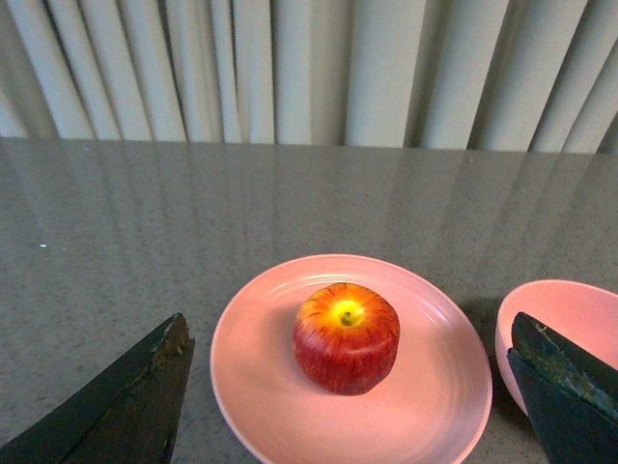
Query: side-to-side offset of the plate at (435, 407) from fingertips
Answer in cm.
Result: Right 7.7 cm
Query: In your own frame, how far and which ways do you need to move to touch the apple? Answer in cm.
Result: Right 1.4 cm / down 9.8 cm / forward 9.2 cm
Query: in the cam frame, jaws up or down toward the plate
Result: Down
Query: What's the camera's distance to the plate? Answer in cm.
Result: Approximately 26.1 cm
Query: Tell me whether the bowl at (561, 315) is left or right of the end effector.
Result: Right
